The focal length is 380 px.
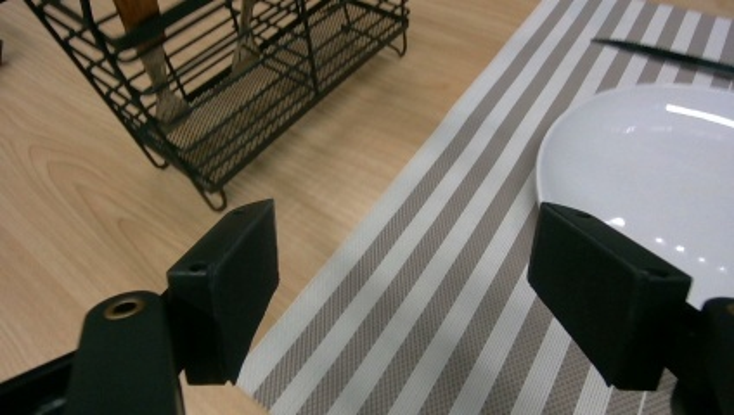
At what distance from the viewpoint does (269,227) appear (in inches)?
3.64

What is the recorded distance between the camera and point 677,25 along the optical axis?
326mm

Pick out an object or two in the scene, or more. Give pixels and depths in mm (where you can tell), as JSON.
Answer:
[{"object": "plate", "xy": [656, 163], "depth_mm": 239}, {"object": "mat", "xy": [449, 215], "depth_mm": 229}, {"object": "basket", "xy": [260, 78]}]

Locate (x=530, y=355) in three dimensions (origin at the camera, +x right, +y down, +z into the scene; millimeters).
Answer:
(80, 72, 182)

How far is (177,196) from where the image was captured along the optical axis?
0.819 ft

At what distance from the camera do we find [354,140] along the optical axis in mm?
269

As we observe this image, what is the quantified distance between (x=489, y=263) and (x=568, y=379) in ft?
0.216

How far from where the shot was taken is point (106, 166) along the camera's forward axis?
26.8cm

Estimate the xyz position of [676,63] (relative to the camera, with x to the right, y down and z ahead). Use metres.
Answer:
(0.246, -0.115, 0.297)

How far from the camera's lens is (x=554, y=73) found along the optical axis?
0.299 m

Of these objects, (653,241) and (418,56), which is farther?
(418,56)

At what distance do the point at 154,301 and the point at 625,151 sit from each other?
281 mm

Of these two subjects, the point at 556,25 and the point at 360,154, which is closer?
the point at 360,154

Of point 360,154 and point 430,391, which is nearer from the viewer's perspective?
point 430,391

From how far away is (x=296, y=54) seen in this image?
305 millimetres

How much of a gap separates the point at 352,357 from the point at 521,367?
0.082 m

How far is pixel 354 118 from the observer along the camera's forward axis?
282mm

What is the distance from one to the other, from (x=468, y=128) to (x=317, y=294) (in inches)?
6.20
